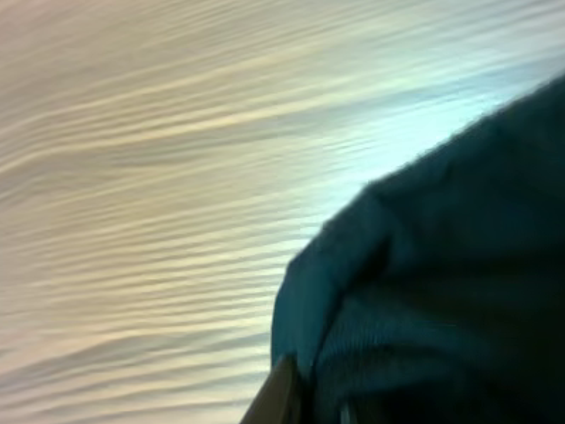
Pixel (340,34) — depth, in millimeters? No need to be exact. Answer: 187 millimetres.
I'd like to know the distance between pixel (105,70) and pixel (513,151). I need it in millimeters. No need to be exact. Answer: 196 millimetres.
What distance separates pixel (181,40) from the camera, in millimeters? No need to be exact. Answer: 219 millimetres.
